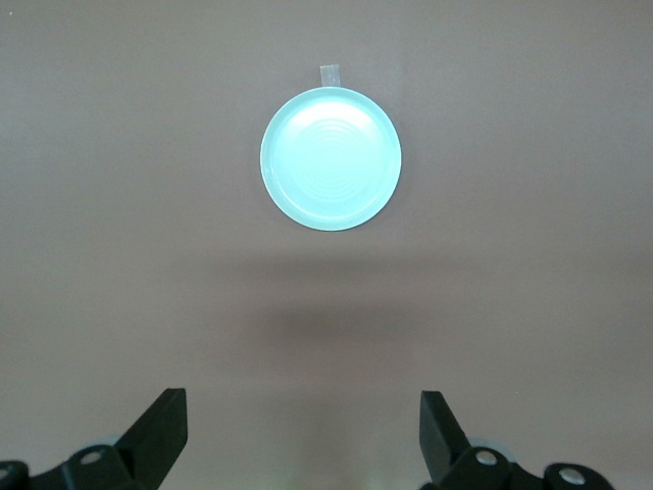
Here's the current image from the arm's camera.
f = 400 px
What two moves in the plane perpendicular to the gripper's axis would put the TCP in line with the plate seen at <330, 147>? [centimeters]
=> Right: 1.0cm; up: 16.5cm.
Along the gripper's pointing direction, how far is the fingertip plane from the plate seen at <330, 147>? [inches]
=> 14.8in.
